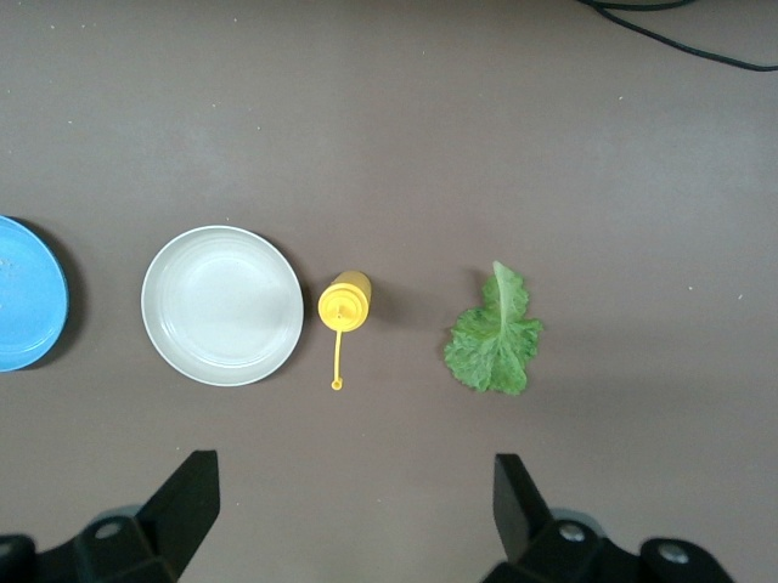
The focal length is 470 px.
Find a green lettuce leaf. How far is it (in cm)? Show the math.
Pixel: (492, 345)
Edges: (471, 388), (526, 290)
Size in pixels = √((526 - 471)² + (388 - 290)²) = 112 px
Real size ≈ 14.0 cm
Distance = focal length · real size / size in pixels = 470 · 14.0 / 112 = 58.8 cm
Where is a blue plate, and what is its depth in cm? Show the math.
Pixel: (33, 286)
Edges: (34, 235), (34, 362)
Size in pixels = 362 - 235 = 127 px
Real size ≈ 15.9 cm
Distance = focal length · real size / size in pixels = 470 · 15.9 / 127 = 58.8 cm
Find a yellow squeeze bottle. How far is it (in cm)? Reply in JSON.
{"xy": [344, 303], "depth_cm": 43.8}
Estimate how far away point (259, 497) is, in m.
0.633
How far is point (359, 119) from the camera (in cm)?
55.7
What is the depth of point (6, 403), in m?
0.615
